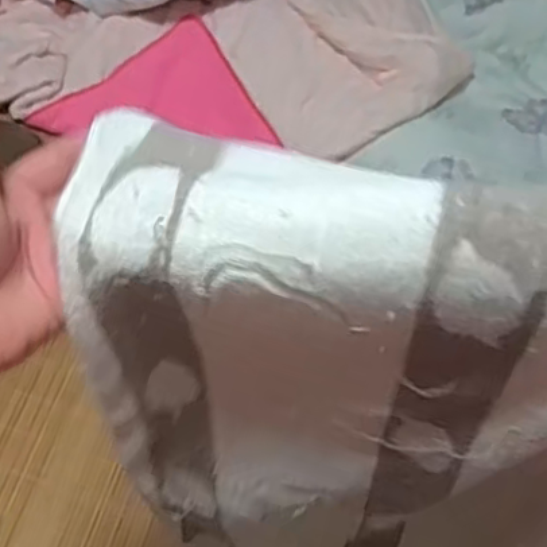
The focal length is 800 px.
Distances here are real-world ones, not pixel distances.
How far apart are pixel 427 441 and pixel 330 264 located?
0.147 meters

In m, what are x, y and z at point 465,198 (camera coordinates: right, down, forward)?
(0.069, -0.027, 0.309)

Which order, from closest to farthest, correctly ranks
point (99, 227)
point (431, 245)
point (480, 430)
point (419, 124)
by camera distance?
1. point (431, 245)
2. point (99, 227)
3. point (480, 430)
4. point (419, 124)

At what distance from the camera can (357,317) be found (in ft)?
1.093

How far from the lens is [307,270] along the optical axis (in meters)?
0.323

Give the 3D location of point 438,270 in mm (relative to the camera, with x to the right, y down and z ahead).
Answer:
(60, -1, 309)

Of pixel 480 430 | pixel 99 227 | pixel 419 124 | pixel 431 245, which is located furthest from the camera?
pixel 419 124

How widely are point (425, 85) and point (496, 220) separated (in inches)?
34.28

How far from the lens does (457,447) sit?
16.24 inches

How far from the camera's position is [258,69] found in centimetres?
114.9

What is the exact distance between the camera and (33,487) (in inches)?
34.89

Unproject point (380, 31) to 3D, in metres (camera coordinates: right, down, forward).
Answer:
(0.146, -0.338, 1.183)

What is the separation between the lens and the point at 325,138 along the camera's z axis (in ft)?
3.624

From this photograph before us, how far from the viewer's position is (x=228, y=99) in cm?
113.1

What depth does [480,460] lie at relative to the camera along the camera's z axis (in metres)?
0.408

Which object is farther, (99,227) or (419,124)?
(419,124)

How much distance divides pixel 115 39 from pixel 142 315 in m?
0.926

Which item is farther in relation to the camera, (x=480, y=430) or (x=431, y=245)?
(x=480, y=430)

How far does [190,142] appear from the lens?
391 millimetres

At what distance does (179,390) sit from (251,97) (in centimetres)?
76.1

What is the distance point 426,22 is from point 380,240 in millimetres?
955

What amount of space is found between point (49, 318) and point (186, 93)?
2.689 ft

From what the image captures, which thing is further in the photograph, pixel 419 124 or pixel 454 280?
pixel 419 124
